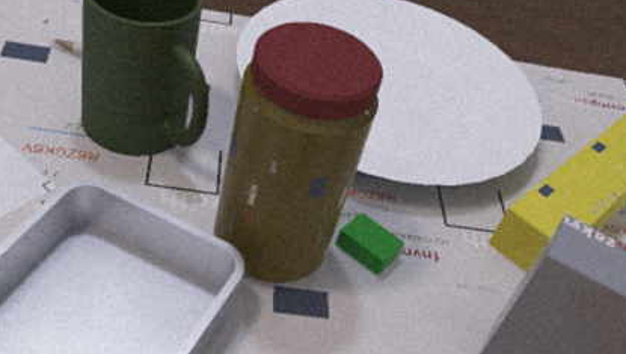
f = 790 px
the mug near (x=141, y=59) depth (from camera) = 47 centimeters.
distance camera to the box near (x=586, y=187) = 54 centimeters.
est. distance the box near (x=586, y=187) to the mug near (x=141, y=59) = 31 centimeters.
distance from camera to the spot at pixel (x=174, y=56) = 47 centimeters.
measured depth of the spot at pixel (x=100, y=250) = 45 centimeters.
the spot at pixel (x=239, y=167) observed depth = 42 centimeters.
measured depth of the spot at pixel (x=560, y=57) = 246 centimeters.
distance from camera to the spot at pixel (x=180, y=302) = 44 centimeters.
